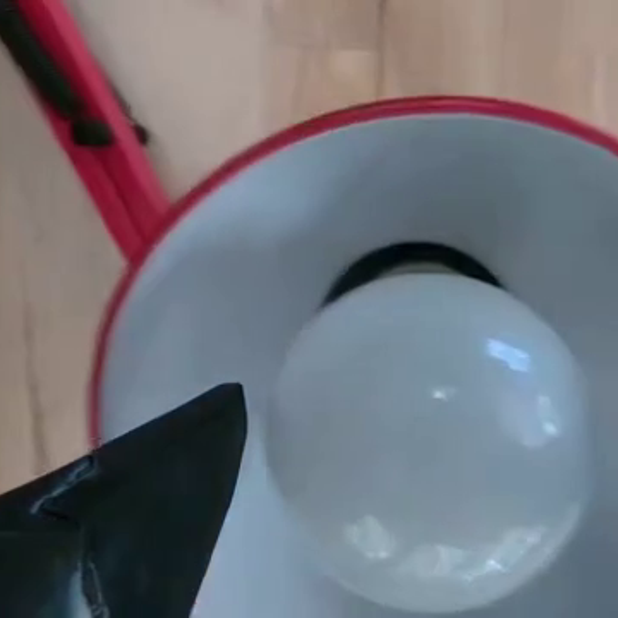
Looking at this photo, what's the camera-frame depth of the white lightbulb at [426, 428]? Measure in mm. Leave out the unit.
90
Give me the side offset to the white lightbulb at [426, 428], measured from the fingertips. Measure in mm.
4 to the left
